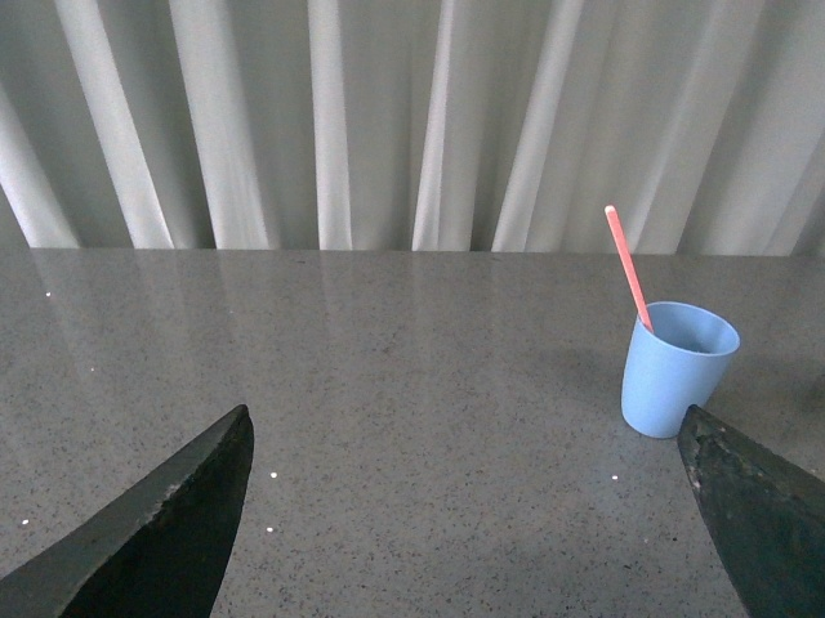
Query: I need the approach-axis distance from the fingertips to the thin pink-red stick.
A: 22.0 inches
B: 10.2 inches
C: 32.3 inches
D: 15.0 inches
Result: B
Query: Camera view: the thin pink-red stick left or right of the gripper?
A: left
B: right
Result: B
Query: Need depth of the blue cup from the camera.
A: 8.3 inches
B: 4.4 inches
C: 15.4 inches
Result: C
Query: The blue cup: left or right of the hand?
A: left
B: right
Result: B
